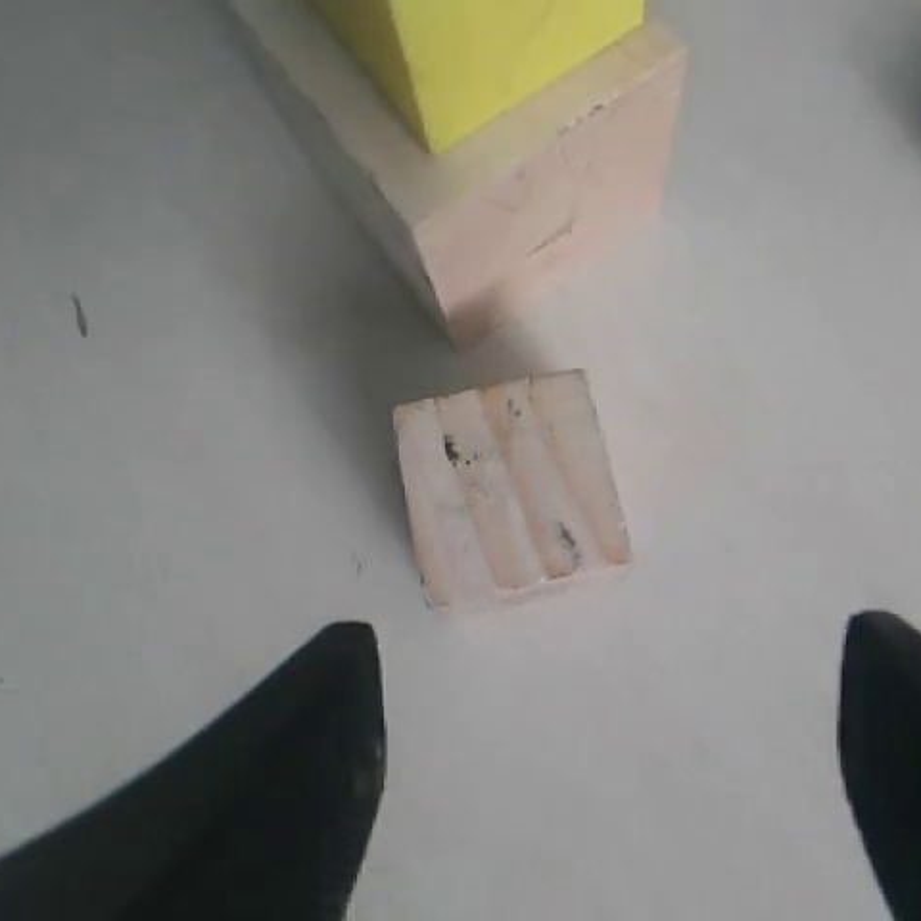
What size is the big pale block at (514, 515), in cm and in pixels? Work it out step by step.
Actual size: about 5.2 cm
Edge pixels: (486, 388), (532, 594)
Size in the image = sqrt((532 - 486)^2 + (594 - 388)^2) = 211 px
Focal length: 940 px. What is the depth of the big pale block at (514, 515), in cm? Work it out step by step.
Distance from the camera = focal length * actual size / size in the image = 940 * 5.2 / 211 = 23.2 cm
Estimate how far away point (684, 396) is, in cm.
28.4
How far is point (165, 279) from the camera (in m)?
0.294
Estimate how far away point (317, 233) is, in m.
0.298
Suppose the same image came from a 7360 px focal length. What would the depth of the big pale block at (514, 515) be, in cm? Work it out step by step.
Distance from the camera = focal length * actual size / size in the image = 7360 * 5.2 / 211 = 181.4 cm
